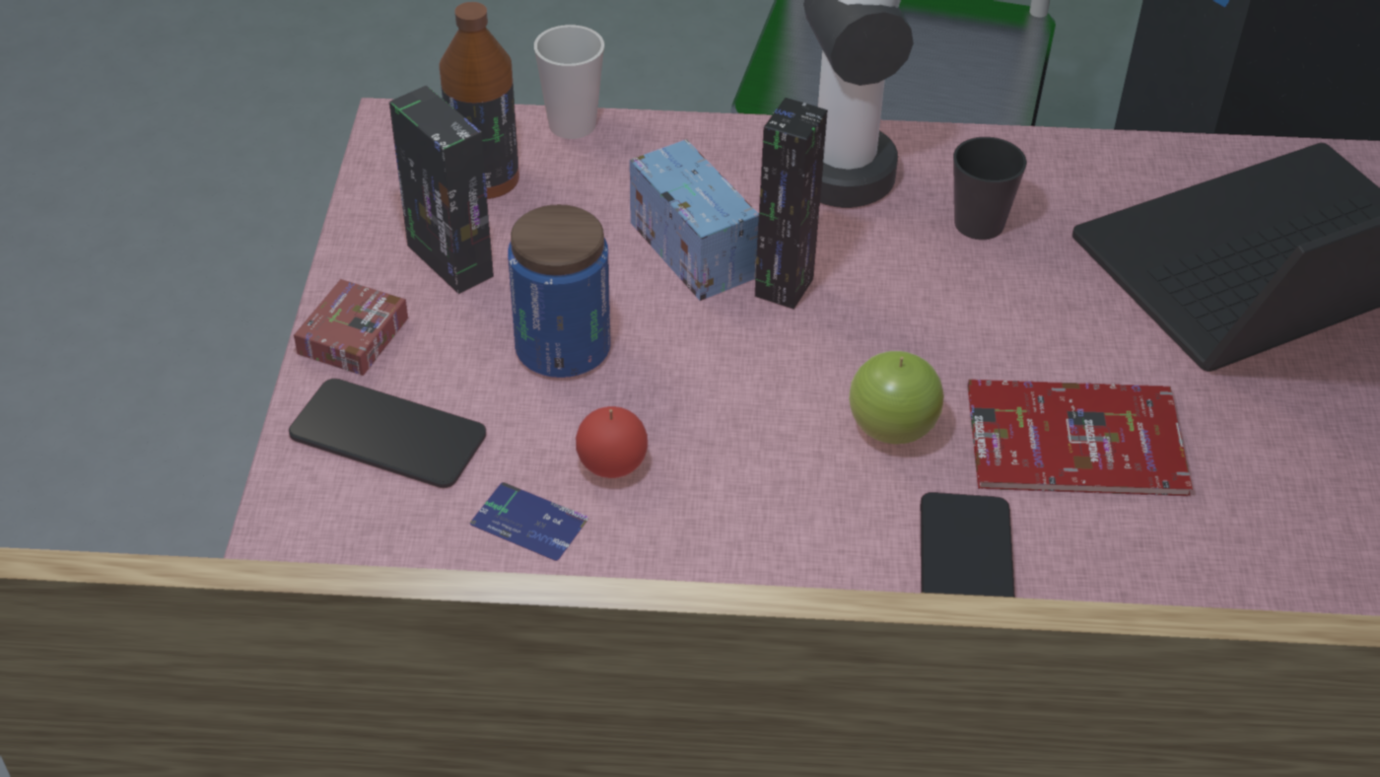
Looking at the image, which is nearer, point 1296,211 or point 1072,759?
point 1072,759

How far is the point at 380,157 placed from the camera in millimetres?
1851

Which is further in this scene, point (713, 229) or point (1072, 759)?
point (713, 229)

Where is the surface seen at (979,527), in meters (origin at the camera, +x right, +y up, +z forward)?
(0.241, -0.115, 1.503)

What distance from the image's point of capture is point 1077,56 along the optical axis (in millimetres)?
3549

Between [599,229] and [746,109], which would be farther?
[746,109]

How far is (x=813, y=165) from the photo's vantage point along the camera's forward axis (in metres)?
1.60

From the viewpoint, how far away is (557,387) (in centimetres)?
162.3

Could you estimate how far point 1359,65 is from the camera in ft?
7.64

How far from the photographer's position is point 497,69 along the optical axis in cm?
171.2

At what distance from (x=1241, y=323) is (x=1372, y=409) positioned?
6.21 inches

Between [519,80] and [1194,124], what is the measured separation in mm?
1415

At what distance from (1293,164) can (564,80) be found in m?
0.75

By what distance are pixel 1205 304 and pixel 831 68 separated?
1.362ft

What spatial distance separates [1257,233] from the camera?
176.7 cm

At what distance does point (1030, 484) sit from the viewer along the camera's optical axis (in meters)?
1.54

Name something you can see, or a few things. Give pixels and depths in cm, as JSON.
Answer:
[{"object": "jar", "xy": [560, 290], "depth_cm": 154.8}, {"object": "box", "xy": [443, 188], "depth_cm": 162.2}]

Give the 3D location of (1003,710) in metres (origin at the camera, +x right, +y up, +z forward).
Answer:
(0.171, -0.175, 0.982)
